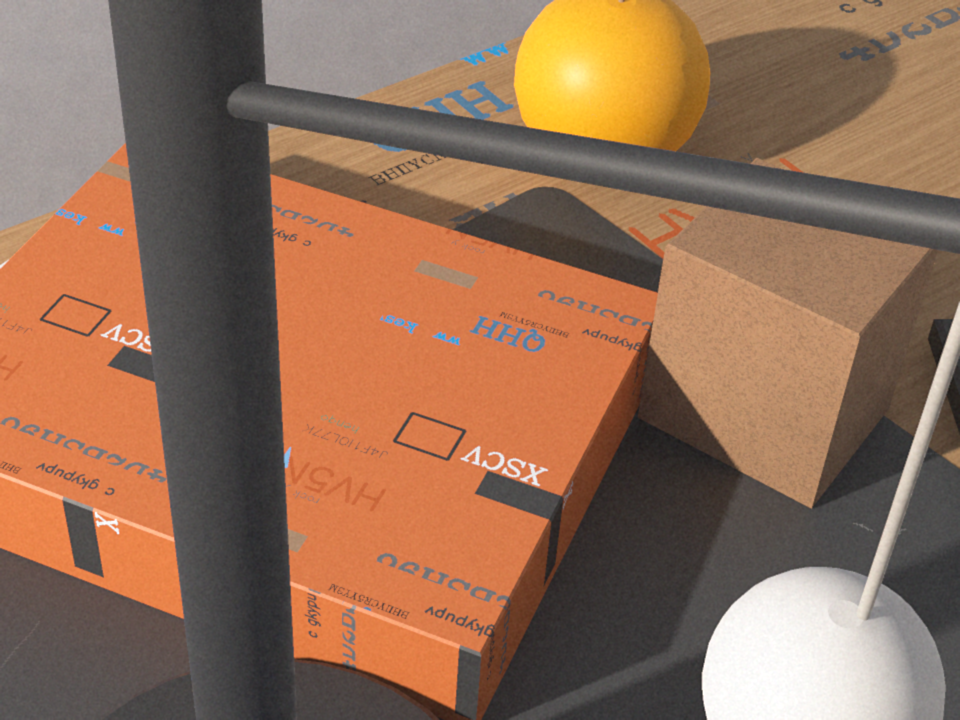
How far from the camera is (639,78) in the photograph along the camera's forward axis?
2.123ft

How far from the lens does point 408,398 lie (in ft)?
1.781

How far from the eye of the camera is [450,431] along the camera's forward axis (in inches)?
20.99

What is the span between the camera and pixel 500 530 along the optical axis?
504 millimetres

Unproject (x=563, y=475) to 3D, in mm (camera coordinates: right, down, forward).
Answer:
(26, 36, 522)

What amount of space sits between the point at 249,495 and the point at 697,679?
227 millimetres

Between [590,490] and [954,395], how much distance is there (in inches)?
5.70

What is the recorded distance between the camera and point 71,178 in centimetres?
96.7

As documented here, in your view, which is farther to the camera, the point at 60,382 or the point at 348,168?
the point at 348,168

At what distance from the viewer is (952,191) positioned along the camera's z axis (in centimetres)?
70.3

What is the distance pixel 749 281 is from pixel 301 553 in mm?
165

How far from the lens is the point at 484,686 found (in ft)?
1.604

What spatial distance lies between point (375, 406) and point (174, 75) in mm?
285

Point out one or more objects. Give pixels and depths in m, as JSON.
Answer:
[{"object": "box", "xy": [779, 343], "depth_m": 0.534}]

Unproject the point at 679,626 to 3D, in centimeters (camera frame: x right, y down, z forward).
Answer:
(6.4, 8.5, 53.0)

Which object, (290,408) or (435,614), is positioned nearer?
(435,614)

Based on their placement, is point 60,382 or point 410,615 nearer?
point 410,615

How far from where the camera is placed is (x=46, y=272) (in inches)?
22.79
